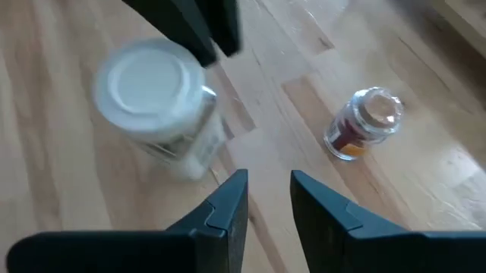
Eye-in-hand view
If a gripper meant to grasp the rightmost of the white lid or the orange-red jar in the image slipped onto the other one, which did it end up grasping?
the white lid

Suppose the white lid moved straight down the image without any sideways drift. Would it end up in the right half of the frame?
no

